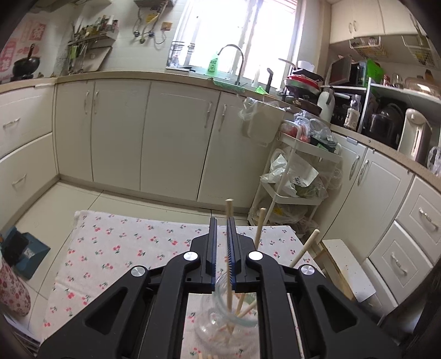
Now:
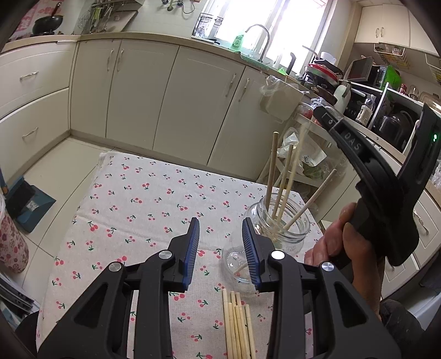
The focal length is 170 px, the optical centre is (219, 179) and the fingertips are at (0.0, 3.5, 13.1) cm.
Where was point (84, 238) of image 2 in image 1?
[63, 305]
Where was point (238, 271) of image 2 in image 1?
[213, 337]
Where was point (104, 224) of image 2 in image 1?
[79, 292]
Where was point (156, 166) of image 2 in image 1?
[127, 224]
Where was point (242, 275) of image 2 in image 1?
[219, 340]
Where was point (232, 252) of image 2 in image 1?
[208, 313]
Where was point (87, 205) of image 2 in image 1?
[63, 272]
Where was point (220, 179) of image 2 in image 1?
[196, 230]
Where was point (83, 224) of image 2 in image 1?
[61, 291]
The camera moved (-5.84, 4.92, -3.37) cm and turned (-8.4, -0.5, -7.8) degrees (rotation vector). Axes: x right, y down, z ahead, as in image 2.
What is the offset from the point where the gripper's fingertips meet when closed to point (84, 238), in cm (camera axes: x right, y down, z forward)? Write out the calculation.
In image 1: (63, 305)
Lens distortion: too large to triangulate
Estimated depth ≈ 16.3 cm
Right of the camera ≈ -18.0 cm
Down from the camera ≈ 7.9 cm
From the fingertips = (right, down, depth) − fingertips = (-18.0, 7.9, 16.3) − (0.0, 3.5, 13.1) = (-18.0, 4.4, 3.2) cm
Is that point where the fingertips would close? no
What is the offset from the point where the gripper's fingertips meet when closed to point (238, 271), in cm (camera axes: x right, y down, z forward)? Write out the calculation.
In image 1: (213, 337)
Lens distortion: too large to triangulate
Estimated depth ≈ 21.1 cm
Right of the camera ≈ 2.7 cm
Down from the camera ≈ 12.8 cm
From the fingertips = (right, down, depth) − fingertips = (2.7, 12.8, 21.1) − (0.0, 3.5, 13.1) = (2.7, 9.3, 8.0) cm
Is that point where the fingertips would close? no
